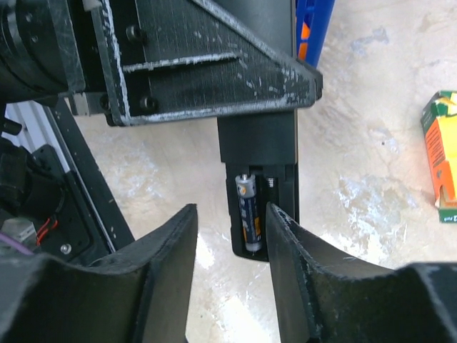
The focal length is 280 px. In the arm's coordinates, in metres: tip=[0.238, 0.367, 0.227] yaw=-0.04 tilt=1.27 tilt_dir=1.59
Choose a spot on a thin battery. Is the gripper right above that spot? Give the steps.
Thin battery: pixel (246, 191)
Where the gripper would land: (231, 209)
Offset right in the image ≈ 0.010 m
Offset up in the image ≈ 0.005 m
Image right, in the arm's axes = (cos(yaw), sin(yaw)) = (cos(-0.04), sin(-0.04)) = (0.999, -0.040)
Image up, in the arm's axes = (-sin(yaw), cos(yaw)) = (0.040, 0.999)
Move = offset right × image right + offset up × image up = 0.010 × (0.999, -0.040) + 0.005 × (0.040, 0.999) = (0.010, 0.005) m
Goal = tip + move = (0.238, 0.367) + (0.010, 0.005) = (0.248, 0.372) m
Length of the move = √(0.010² + 0.005²) = 0.011 m
Lined up (within 0.02 m)? 0.011 < 0.02, so yes
